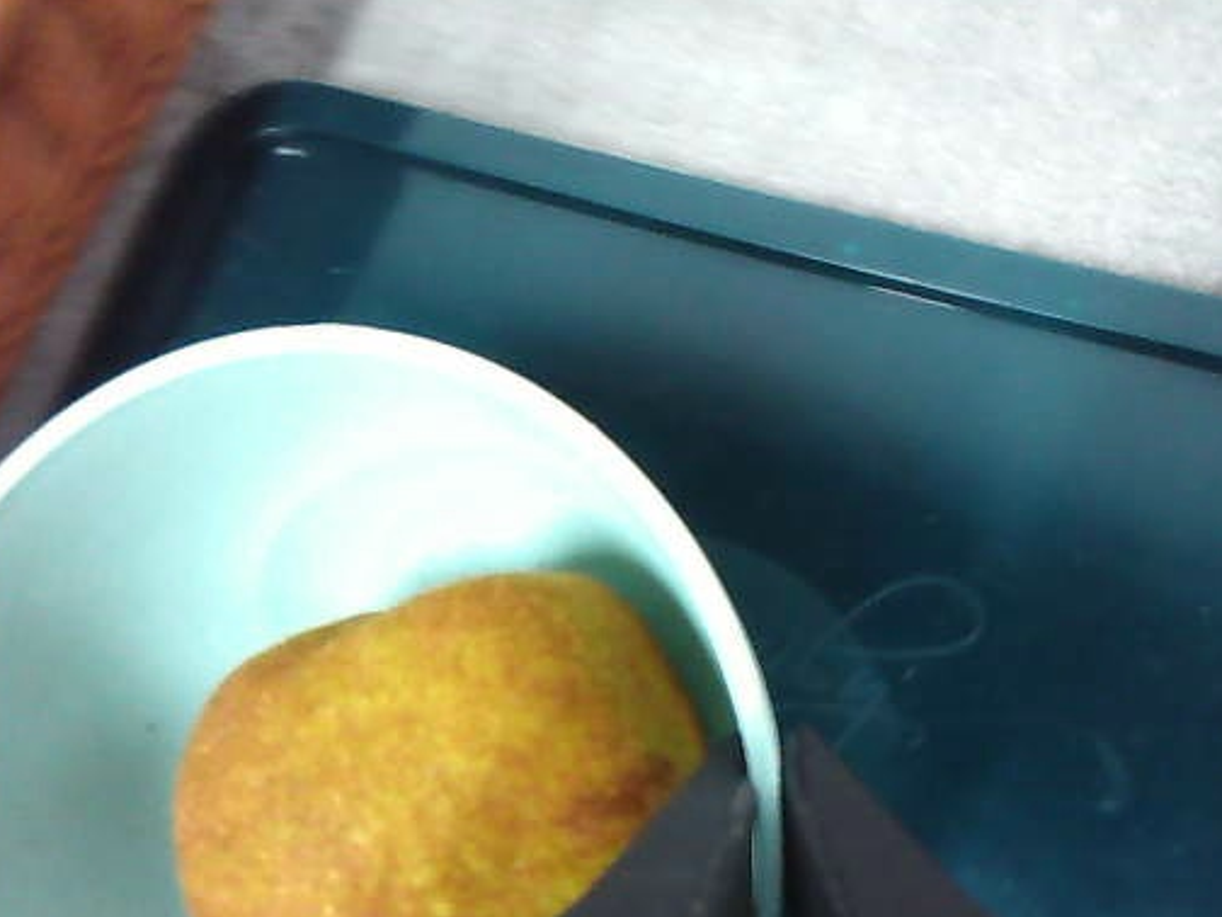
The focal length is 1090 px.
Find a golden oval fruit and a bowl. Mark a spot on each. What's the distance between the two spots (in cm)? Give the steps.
Golden oval fruit: pixel (420, 787), depth ≈ 12.9 cm
Bowl: pixel (117, 559), depth ≈ 15.4 cm
Offset in the image plane ≈ 5.6 cm
Depth offset = 15.4 - 12.9 = 2.5 cm
Distance = sqrt(offset in the image plane^2 + depth offset^2) = sqrt(5.6^2 + 2.5^2) = 6.1 cm
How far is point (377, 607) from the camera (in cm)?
17.4
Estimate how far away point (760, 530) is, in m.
0.183
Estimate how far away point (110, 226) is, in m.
0.226
